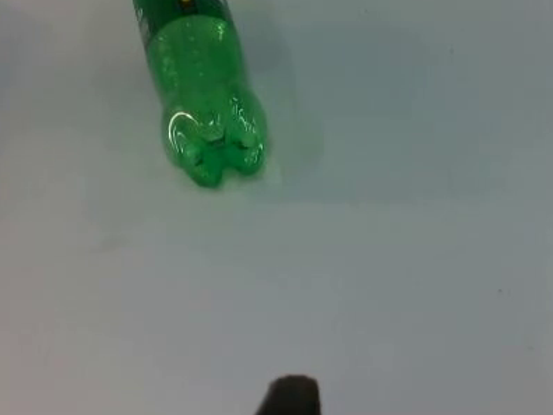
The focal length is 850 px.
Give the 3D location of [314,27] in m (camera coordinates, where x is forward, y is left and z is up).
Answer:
(0.610, -0.028, 0.130)

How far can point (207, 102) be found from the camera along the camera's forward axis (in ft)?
1.608

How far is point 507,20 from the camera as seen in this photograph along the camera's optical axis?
1.953 ft

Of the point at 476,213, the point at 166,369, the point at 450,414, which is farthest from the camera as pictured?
the point at 476,213

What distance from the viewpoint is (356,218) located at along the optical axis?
1.627 ft

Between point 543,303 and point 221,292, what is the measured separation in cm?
17.5

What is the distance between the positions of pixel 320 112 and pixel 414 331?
0.175 m

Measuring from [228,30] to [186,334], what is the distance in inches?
7.59

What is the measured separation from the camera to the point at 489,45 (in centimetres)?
58.0

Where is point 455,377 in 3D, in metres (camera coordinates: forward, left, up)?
(0.425, -0.090, -0.086)

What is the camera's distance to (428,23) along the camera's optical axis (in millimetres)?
602

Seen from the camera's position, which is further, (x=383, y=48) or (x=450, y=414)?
(x=383, y=48)

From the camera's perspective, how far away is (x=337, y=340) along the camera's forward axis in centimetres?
44.6

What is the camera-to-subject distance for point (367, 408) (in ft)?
1.377

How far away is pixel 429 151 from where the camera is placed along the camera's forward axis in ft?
1.717

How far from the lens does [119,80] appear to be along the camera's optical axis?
23.33 inches

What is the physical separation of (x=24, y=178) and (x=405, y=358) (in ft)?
0.866

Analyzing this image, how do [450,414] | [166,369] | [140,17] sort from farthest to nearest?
[140,17] → [166,369] → [450,414]

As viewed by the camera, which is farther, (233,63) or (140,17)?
(140,17)

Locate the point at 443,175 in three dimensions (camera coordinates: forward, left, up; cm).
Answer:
(51.0, -10.1, 2.0)

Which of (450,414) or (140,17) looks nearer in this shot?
(450,414)

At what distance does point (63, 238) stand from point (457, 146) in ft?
0.798

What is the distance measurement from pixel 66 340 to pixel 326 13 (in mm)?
301
